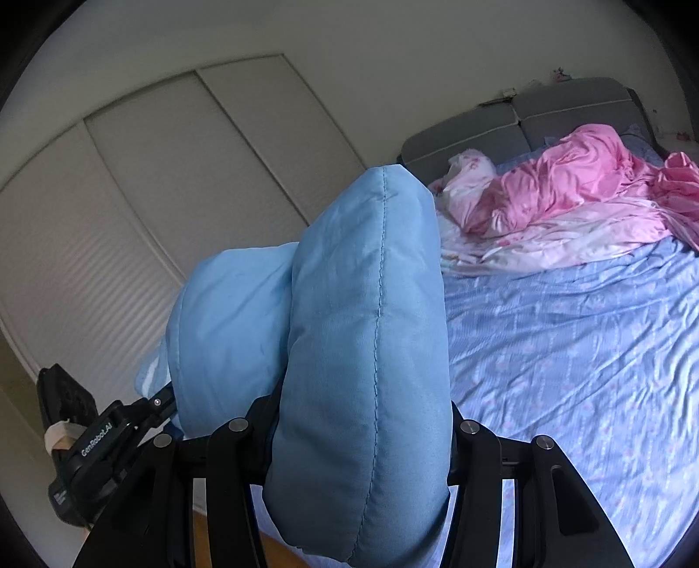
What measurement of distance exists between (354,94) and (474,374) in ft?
7.18

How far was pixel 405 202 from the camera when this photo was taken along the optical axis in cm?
10.0

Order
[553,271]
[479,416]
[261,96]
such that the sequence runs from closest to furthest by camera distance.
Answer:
[479,416]
[553,271]
[261,96]

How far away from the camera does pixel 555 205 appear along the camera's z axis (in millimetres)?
583

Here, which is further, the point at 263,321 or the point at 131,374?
the point at 131,374

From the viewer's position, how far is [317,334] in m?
0.09

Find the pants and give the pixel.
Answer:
(363, 350)

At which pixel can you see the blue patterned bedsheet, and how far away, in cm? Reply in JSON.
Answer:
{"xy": [568, 350], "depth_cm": 39.7}

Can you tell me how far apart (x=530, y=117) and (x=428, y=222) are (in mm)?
1741

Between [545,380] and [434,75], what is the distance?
1964mm

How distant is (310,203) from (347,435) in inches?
72.24

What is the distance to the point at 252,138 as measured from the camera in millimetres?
1420

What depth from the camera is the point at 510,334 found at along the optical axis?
0.53 metres

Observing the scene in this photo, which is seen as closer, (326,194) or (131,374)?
(131,374)

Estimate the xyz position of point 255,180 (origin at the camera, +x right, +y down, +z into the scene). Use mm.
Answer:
(-598, -731, 1445)

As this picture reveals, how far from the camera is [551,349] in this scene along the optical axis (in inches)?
16.76

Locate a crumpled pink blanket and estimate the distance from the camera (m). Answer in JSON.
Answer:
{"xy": [568, 192], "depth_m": 0.553}

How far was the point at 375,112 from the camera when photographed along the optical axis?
5.747 ft

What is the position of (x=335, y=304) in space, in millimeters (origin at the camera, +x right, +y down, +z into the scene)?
(-6, 1, 90)

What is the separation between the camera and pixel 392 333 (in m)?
0.08
